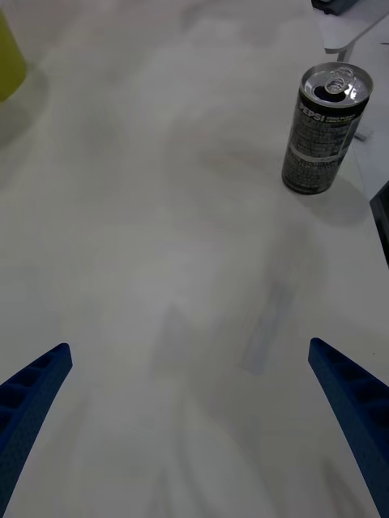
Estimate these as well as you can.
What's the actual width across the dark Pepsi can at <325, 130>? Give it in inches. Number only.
2.1

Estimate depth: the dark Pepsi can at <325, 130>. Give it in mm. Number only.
246

